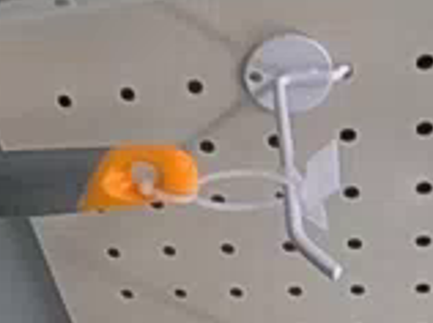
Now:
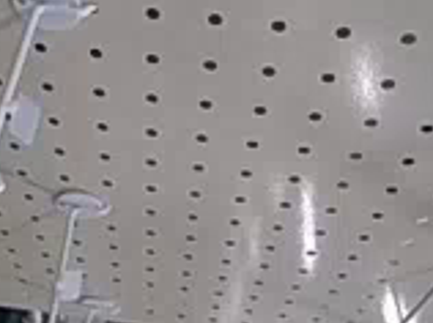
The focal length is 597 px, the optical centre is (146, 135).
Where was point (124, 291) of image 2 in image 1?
out of view
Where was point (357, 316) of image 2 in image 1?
out of view
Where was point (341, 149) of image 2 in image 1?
out of view
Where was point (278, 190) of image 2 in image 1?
out of view
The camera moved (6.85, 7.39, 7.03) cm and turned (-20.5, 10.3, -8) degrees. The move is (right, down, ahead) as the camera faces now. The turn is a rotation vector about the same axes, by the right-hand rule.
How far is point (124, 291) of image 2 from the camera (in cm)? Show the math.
Same point in image 1: out of view, so can't triangulate
Depth ≈ 52.0 cm
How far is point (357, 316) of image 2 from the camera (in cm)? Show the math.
Same point in image 1: out of view, so can't triangulate
Depth ≈ 49.3 cm
